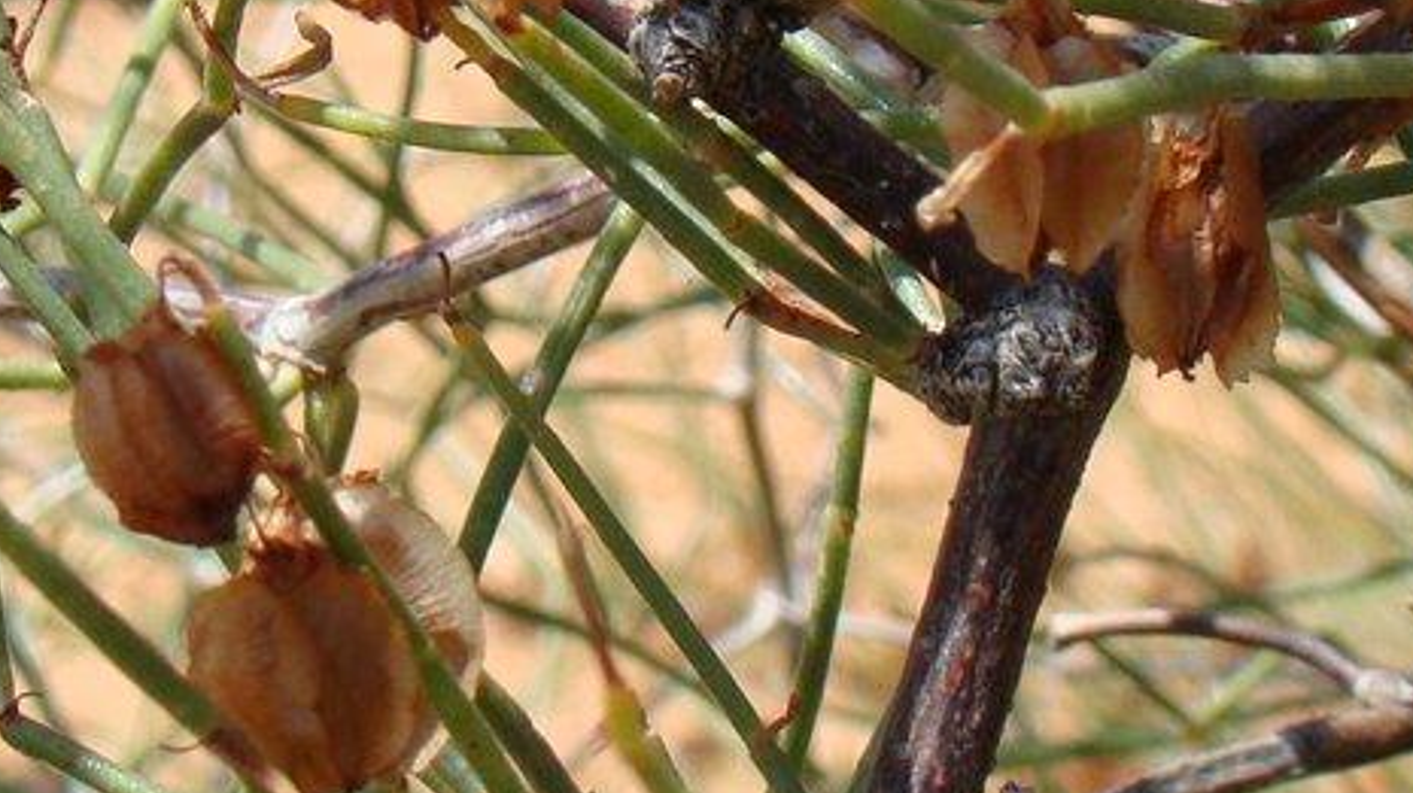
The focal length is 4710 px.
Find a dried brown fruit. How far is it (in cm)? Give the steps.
Pixel: (332, 648)
Edges: (238, 767), (433, 521)
Apparent size = sqrt((433 - 238)**2 + (767 - 521)**2) = 314 px
Real size ~ 1.3 cm
Depth = focal length * real size / apparent size = 4710 * 1.3 / 314 = 19.5 cm
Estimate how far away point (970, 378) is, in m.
0.209
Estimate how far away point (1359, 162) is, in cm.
21.8
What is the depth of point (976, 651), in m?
0.216
